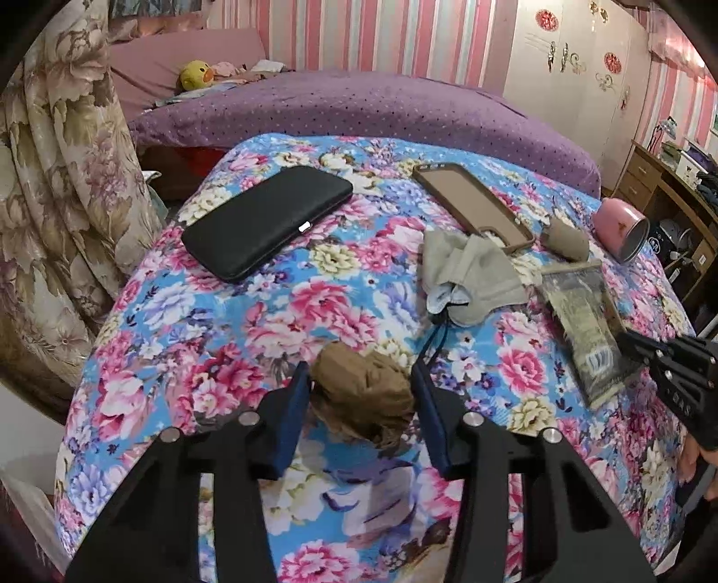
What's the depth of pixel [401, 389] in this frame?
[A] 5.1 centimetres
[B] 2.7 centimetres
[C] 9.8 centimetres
C

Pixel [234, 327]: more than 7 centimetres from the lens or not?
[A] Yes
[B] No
A

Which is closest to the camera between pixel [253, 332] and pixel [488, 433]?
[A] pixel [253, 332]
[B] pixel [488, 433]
B

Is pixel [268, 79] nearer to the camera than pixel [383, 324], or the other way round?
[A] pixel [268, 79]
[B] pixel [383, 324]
B

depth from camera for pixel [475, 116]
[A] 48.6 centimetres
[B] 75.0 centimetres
B

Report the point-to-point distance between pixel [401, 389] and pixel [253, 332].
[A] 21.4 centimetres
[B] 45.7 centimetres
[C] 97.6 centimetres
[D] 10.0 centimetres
D

